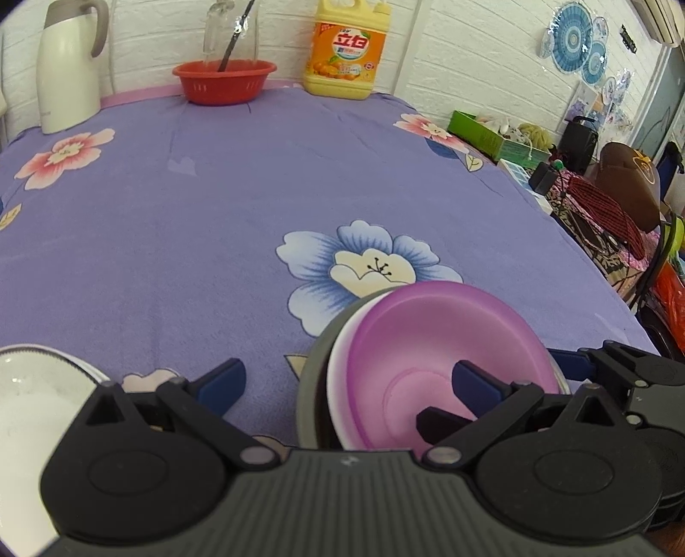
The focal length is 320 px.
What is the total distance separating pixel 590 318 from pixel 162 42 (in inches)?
31.63

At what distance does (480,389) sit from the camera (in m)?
0.10

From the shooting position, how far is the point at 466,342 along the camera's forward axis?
145 mm

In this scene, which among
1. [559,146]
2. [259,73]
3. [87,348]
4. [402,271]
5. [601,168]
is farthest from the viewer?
[559,146]

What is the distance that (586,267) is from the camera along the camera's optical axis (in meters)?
0.32

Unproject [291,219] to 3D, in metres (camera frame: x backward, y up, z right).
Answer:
(-0.254, 0.053, -0.050)

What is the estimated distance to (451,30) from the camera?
0.60 m

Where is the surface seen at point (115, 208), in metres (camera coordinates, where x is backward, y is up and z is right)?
(-0.219, 0.067, -0.210)

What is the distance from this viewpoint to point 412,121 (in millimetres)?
538

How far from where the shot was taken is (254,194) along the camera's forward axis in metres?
0.27

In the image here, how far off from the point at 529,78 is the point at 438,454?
1.19 metres

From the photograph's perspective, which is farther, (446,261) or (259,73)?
(259,73)

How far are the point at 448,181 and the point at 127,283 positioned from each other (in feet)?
1.18

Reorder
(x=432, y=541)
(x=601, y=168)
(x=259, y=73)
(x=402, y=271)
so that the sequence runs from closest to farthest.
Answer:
(x=432, y=541) < (x=402, y=271) < (x=259, y=73) < (x=601, y=168)

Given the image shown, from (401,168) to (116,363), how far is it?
1.153 ft

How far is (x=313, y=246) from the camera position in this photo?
239mm

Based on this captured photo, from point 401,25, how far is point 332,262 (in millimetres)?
692

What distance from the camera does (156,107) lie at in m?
0.40

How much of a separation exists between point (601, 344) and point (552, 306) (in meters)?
0.07

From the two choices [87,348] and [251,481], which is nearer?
[251,481]

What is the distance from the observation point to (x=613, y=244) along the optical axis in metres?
0.62

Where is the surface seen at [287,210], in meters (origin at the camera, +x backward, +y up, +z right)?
(-0.263, 0.063, -0.056)

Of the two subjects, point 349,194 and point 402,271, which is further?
point 349,194
